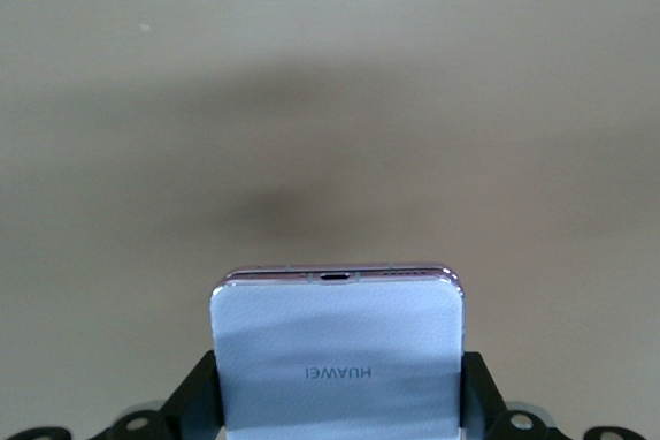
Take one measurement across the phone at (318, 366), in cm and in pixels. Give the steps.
Actual size ≈ 7.2 cm
Endpoints: (217, 366), (460, 366)
Size in pixels = 460 − 217 = 243 px
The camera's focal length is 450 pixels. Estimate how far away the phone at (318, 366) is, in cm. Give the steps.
Distance = focal length × actual size / size in pixels = 450 × 7.2 / 243 = 13.3 cm
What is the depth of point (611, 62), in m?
0.32
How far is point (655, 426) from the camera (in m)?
0.49
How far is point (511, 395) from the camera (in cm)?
43.6
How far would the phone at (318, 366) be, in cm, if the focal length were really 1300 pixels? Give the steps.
Distance = focal length × actual size / size in pixels = 1300 × 7.2 / 243 = 38.5 cm
